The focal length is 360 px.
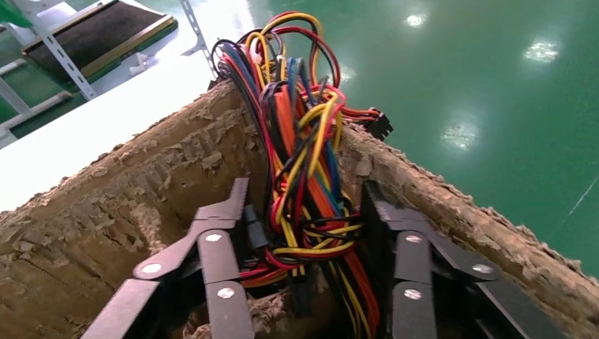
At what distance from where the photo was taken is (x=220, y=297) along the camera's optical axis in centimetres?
8.7

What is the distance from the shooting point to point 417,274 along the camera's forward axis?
96 mm

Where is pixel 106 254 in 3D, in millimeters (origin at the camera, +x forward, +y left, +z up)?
(202, 113, -50)

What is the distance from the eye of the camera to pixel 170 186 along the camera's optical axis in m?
0.20

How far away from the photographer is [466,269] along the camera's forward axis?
0.323ft

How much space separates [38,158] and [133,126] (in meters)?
0.20

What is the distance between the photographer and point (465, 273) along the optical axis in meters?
0.10

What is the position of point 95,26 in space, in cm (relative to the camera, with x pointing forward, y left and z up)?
(154.6, 89.9, 62.9)

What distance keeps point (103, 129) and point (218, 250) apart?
0.71 metres

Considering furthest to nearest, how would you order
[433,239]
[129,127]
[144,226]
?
[129,127] → [144,226] → [433,239]

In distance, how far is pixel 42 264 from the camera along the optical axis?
18.2 centimetres

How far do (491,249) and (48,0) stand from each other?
1.31 metres

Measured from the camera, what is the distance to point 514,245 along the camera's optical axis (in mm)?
125

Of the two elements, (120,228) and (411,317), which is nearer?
(411,317)

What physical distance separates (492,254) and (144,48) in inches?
61.96

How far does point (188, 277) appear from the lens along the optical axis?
3.98 inches

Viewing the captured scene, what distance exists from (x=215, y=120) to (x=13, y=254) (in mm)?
125

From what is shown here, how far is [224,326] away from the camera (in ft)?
0.26

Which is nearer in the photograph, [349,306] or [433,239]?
[433,239]

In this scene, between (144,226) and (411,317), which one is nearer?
(411,317)

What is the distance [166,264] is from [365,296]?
10.0 cm

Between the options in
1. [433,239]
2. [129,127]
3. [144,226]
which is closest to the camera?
[433,239]

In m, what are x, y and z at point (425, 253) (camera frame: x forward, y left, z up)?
(0.105, -0.037, -0.025)
